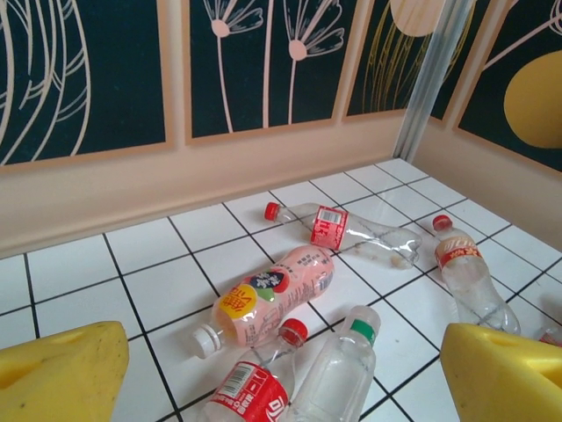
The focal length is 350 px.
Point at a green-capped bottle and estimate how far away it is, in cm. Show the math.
Pixel: (338, 365)
Edge pixels: (315, 359), (368, 391)
Span in pixels = √((368 - 315)² + (391 - 359)²) = 62 px
Actual span ≈ 5.8 cm
Distance from the camera = focal length × actual span / span in pixels = 350 × 5.8 / 62 = 32.7 cm
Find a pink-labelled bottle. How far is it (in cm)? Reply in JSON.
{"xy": [272, 294], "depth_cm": 38.9}
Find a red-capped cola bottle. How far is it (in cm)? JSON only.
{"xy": [250, 387], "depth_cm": 30.2}
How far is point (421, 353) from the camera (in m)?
0.423
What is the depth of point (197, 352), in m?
0.357
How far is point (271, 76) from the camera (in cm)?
59.1
